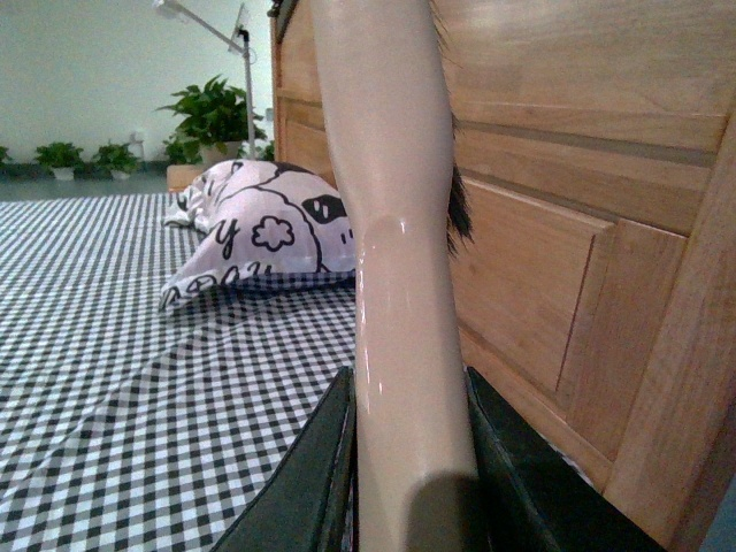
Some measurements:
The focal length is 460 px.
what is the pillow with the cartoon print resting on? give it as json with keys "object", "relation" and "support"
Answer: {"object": "pillow", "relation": "on", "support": "checkered bedding"}
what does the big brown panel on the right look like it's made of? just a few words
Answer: wood
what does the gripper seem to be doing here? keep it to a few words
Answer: holding a beige item over a bed
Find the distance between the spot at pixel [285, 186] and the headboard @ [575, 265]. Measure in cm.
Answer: ~51.8 centimeters
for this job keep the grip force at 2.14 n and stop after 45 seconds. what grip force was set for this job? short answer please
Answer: 2.14 n
